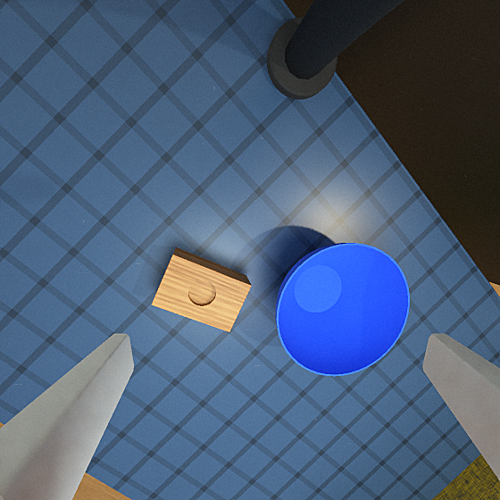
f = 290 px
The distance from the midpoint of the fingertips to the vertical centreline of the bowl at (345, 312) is 17.8 cm.
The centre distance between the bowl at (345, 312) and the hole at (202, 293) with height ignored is 18.0 cm.
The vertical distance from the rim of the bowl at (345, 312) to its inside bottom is 8.9 cm.
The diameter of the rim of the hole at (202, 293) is 3.6 cm.
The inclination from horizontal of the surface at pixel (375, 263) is 66 deg.
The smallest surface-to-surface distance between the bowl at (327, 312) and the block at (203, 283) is 3.7 cm.
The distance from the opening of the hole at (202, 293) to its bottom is 0.8 cm.
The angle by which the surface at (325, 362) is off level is 73 deg.
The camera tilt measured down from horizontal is 75 deg.
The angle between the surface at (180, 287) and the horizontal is 0 deg.
